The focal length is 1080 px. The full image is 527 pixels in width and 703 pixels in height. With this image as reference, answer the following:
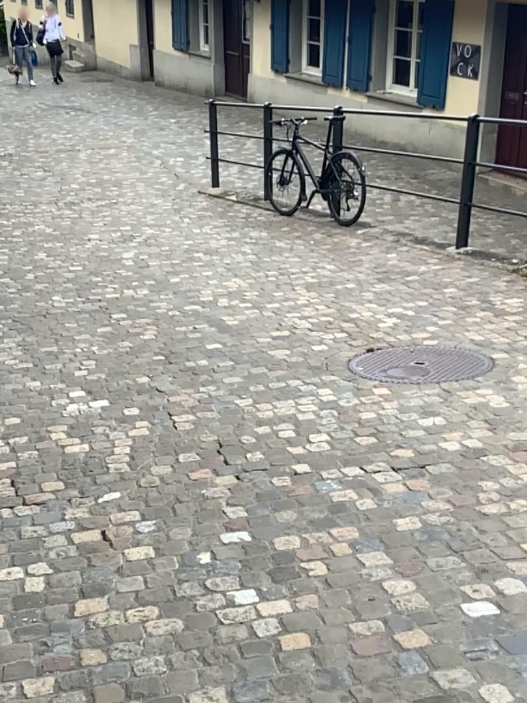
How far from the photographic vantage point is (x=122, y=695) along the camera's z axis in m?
2.68

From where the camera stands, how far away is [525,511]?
3686 mm

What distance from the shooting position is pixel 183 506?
12.7 ft

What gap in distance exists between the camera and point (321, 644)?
114 inches

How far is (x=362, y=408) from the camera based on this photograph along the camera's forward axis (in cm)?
481

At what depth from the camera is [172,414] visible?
15.7 feet

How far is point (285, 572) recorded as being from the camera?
131 inches
